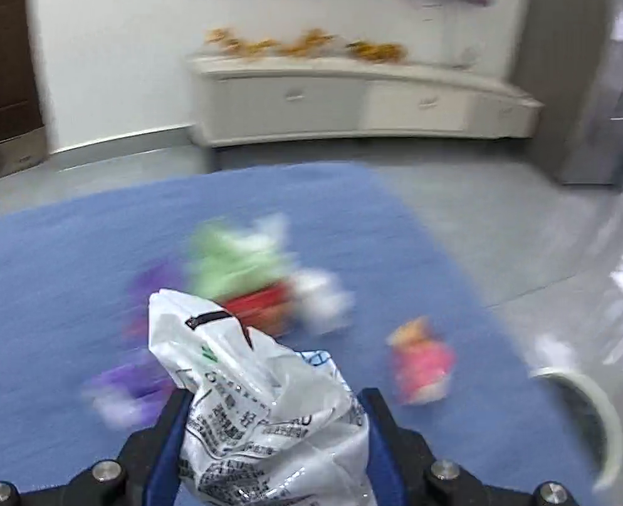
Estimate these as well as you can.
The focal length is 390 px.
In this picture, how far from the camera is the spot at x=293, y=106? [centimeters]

136.4 cm

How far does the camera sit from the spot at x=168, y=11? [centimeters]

116.4 cm

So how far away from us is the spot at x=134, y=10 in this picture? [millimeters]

1104 mm

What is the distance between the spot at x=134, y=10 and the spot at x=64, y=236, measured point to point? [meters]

1.202 m

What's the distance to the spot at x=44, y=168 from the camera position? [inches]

54.1 in

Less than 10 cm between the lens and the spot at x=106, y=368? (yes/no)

No

